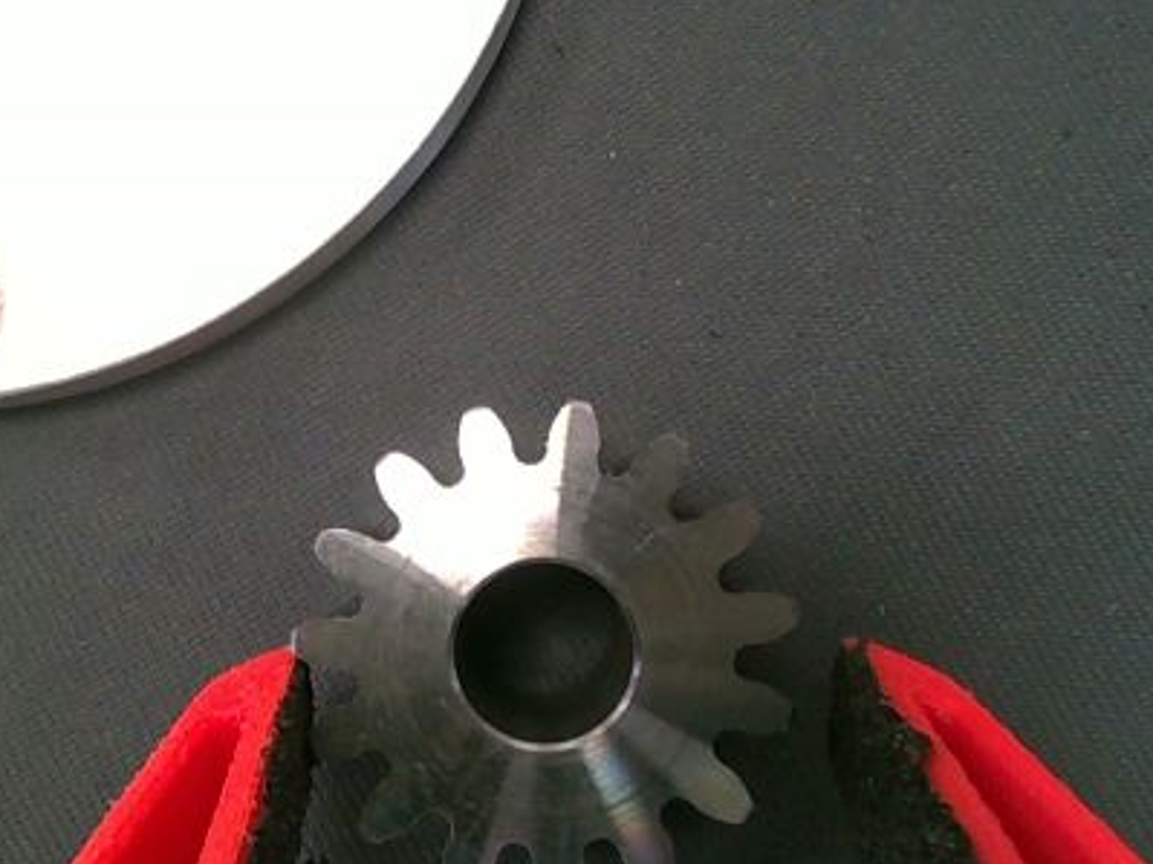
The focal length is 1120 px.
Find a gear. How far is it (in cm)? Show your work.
Pixel: (426, 674)
Edges: (512, 845), (587, 406)
Apparent size = sqrt((587 - 512)^2 + (845 - 406)^2) = 445 px
Actual size: about 3.7 cm
Depth = focal length * actual size / apparent size = 1120 * 3.7 / 445 = 9.3 cm
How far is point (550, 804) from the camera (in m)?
0.090
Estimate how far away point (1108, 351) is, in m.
0.114
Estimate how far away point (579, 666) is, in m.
0.108
